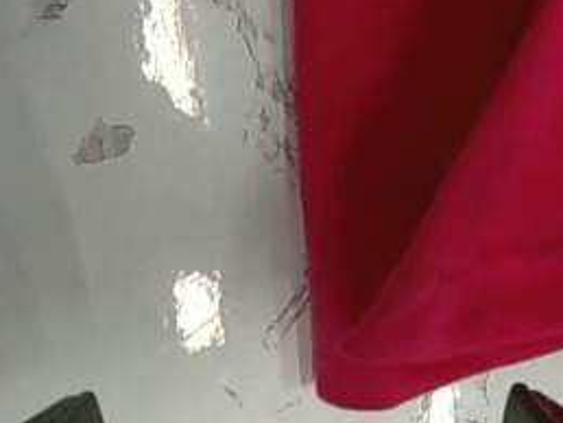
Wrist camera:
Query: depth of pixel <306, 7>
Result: 158 mm.
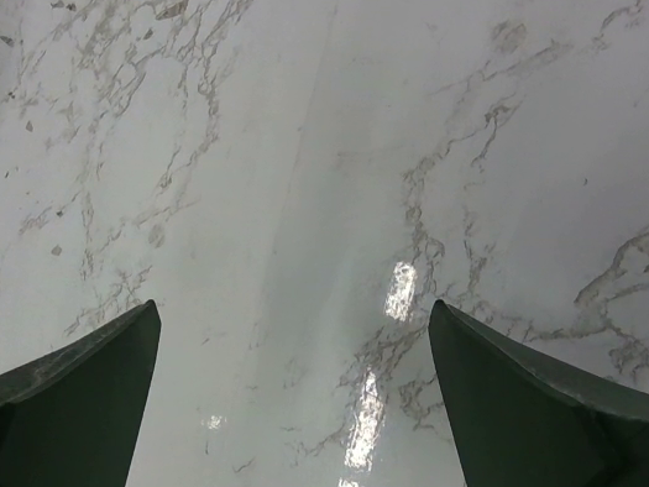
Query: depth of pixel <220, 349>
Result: 231 mm.
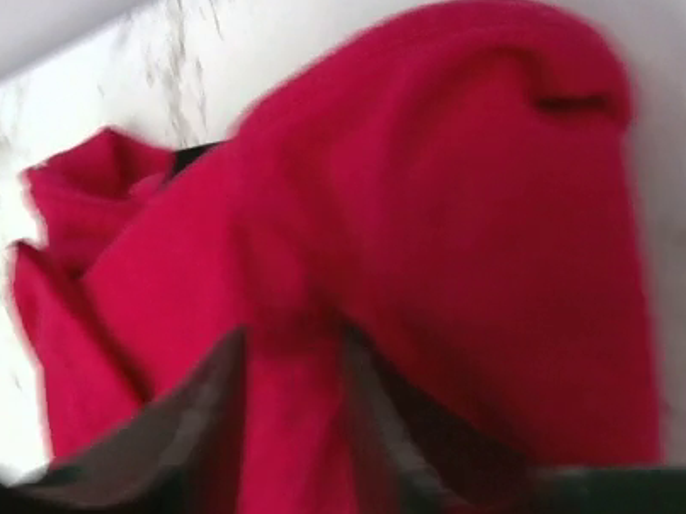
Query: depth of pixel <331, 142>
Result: 143 mm.
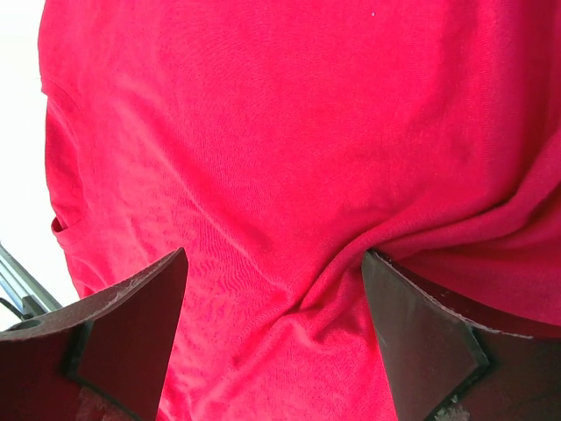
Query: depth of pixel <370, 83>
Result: 142 mm.
